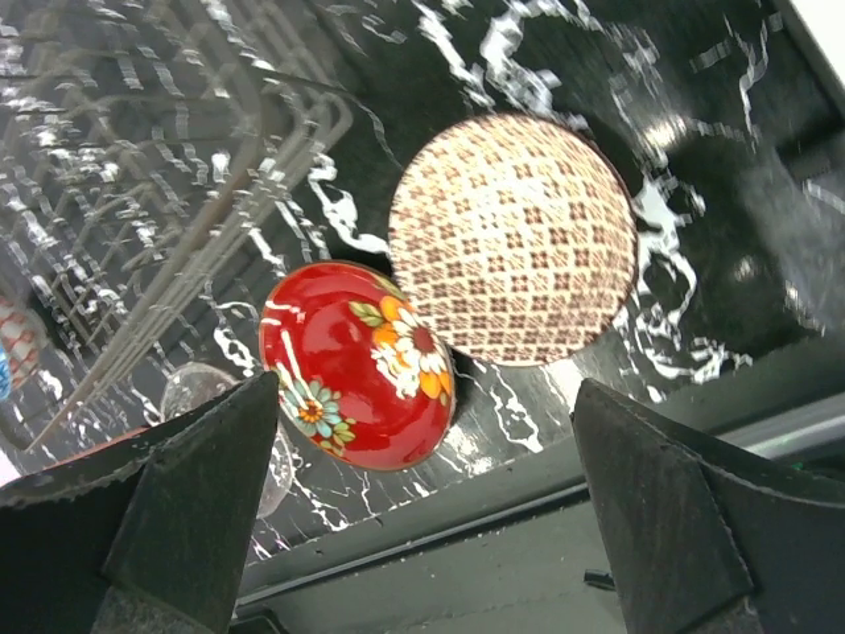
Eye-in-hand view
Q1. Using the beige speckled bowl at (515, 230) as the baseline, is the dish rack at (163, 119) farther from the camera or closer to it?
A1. farther

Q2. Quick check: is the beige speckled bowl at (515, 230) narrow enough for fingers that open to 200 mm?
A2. yes

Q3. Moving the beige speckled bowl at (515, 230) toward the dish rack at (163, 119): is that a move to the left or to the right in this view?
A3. left

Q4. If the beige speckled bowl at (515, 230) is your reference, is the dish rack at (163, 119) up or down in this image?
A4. up

